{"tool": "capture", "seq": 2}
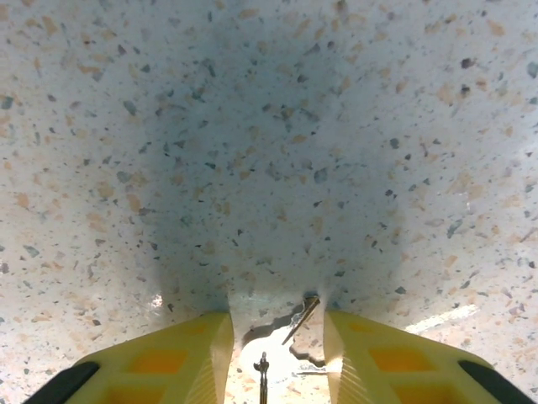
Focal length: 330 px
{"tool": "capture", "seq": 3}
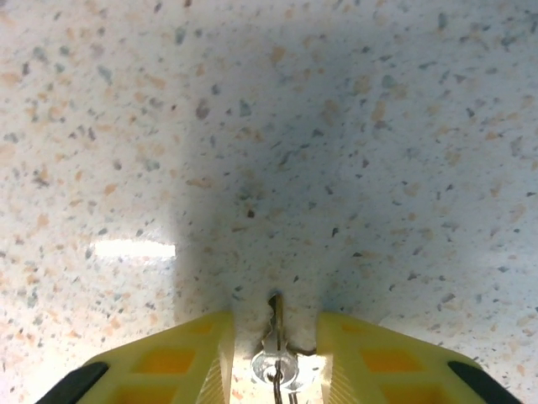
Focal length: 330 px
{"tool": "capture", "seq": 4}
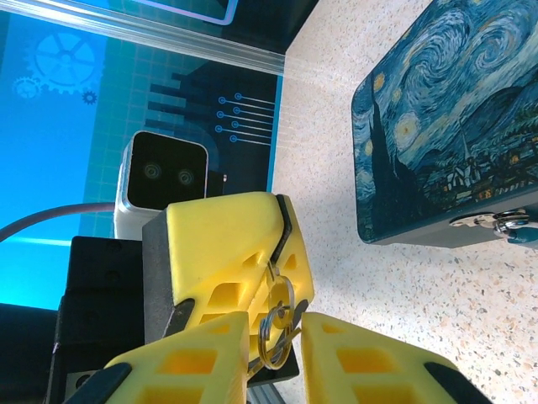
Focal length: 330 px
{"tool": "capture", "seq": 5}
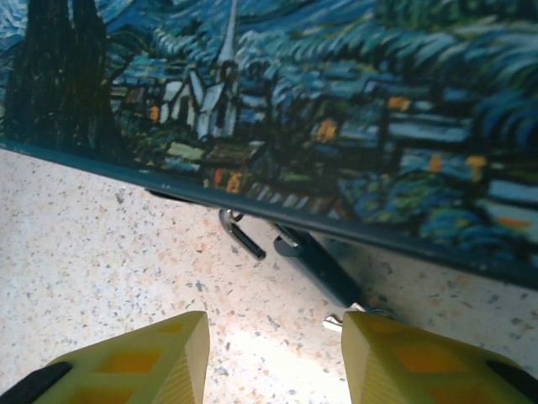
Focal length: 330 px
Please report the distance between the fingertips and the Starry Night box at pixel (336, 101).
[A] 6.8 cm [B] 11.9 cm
A
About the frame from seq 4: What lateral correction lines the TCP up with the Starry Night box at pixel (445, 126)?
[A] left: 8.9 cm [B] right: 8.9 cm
B
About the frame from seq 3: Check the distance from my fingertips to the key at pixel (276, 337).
0.4 cm
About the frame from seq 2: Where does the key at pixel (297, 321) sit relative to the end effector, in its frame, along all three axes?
right: 0.6 cm, up: 0.2 cm and forward: 0.0 cm
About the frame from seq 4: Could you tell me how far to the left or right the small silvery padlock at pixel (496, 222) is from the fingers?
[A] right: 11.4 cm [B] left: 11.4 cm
A
